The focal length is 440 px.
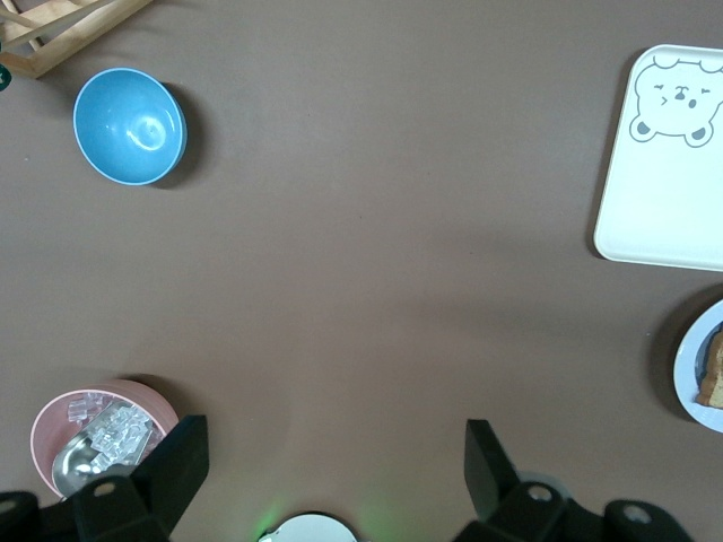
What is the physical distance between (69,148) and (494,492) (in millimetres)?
678

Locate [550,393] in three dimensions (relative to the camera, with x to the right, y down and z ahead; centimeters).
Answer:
(27.3, 17.3, 64.1)

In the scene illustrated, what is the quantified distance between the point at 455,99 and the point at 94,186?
1.635 ft

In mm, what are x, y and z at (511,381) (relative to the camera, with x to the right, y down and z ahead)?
(214, 154, 639)

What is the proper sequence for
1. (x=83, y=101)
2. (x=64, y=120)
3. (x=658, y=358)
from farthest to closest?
(x=658, y=358), (x=64, y=120), (x=83, y=101)

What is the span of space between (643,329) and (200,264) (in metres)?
0.63

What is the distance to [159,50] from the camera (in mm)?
552

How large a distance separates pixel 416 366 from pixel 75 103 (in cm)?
55.5

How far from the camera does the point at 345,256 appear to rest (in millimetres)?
606

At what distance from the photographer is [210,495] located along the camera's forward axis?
27.64 inches

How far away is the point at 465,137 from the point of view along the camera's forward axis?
1.850 ft

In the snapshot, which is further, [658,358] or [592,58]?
[658,358]

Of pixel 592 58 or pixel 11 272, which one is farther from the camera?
pixel 11 272

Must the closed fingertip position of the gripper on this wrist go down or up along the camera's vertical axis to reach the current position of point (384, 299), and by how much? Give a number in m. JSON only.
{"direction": "up", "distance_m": 0.029}

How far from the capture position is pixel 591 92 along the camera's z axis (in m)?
0.55

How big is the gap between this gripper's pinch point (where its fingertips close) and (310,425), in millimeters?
533

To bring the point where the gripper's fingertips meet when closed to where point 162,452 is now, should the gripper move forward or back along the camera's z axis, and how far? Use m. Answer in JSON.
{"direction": "back", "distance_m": 0.039}

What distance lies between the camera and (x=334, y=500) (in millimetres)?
696

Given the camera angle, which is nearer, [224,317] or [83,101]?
[83,101]

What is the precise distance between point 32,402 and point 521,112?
832 mm

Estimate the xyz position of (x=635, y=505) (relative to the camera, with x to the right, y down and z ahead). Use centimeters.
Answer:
(6.2, 5.3, 10.0)

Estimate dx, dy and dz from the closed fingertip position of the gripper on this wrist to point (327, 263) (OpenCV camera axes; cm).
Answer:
(-4.2, -7.9, 44.4)

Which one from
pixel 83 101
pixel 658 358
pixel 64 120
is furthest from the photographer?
pixel 658 358

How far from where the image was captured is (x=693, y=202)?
1.871ft

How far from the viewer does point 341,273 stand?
0.61 meters

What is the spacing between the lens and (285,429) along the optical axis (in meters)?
0.67

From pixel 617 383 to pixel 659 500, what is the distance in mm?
216
